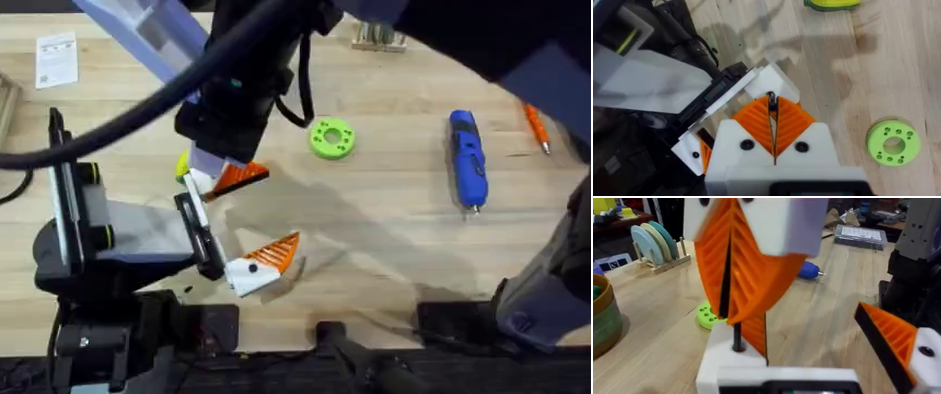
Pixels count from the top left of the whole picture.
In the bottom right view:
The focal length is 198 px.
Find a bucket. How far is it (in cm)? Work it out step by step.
Position in the image: (604, 315)
Edges: (607, 279), (607, 350)
Span in the image = 350 - 279 = 71 px
Real span ≈ 12.0 cm
Distance from the camera = focal length × real span / span in the image = 198 × 12.0 / 71 = 33.5 cm
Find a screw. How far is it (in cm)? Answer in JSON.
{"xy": [738, 340], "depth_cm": 11.2}
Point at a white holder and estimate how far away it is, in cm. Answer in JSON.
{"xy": [726, 361], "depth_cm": 10.3}
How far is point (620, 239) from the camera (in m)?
1.45
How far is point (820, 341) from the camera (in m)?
0.37
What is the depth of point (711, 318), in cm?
38.7
